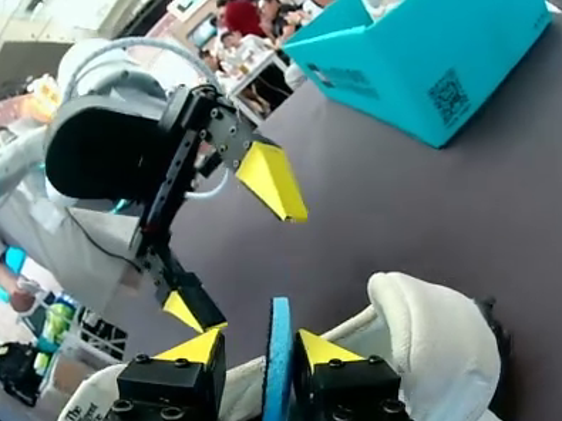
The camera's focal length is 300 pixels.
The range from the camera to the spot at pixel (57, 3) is 348.4 cm.
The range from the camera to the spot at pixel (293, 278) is 31.8 cm.
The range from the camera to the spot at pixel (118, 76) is 21.3 cm.
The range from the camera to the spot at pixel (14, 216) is 64.5 cm.
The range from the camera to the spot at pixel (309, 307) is 27.4 cm.
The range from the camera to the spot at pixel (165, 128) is 17.6 cm.
